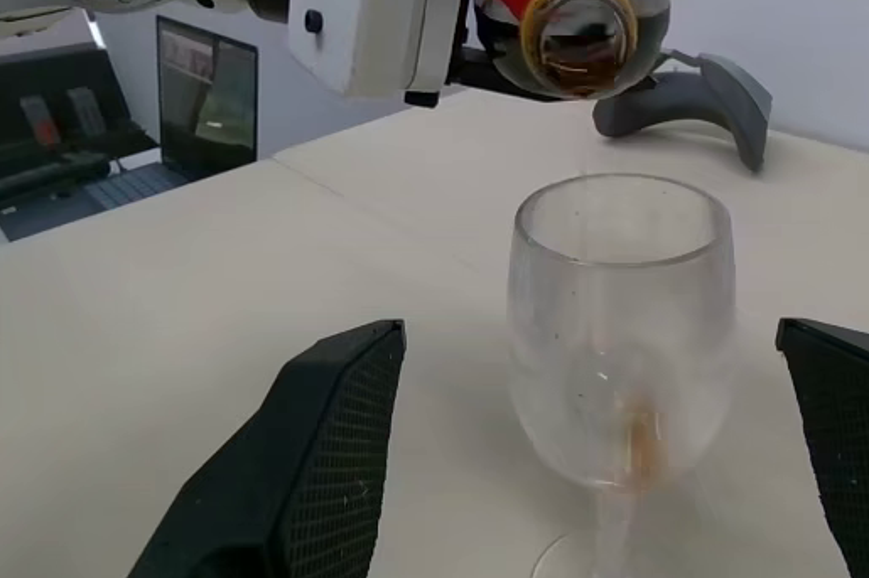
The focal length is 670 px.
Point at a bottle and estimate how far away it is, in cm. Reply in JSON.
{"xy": [572, 7], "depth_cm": 15.1}
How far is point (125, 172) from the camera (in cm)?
104.4
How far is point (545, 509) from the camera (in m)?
0.286
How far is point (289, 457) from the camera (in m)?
0.064
